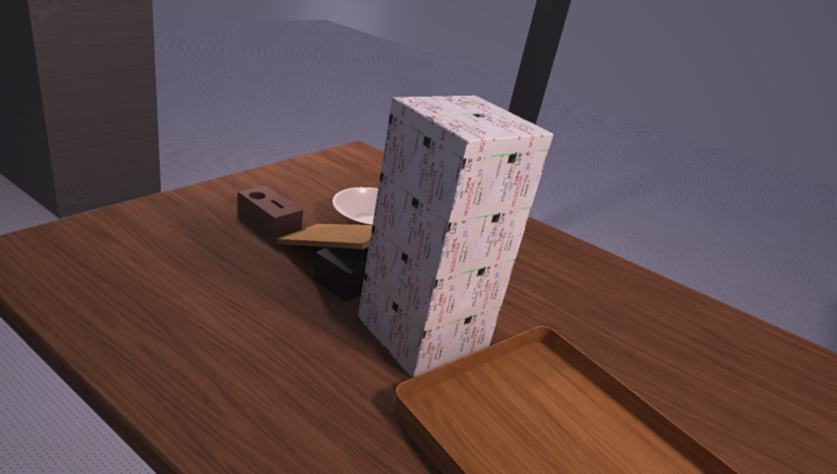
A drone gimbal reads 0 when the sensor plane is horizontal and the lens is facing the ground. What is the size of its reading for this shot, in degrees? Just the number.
62
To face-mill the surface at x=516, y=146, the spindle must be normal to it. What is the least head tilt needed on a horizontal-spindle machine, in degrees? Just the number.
0
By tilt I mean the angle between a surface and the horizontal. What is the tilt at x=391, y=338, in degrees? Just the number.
90
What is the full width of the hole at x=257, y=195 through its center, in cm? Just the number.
2.3
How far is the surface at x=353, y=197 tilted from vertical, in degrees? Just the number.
44
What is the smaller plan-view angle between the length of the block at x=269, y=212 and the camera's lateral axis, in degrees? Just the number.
42
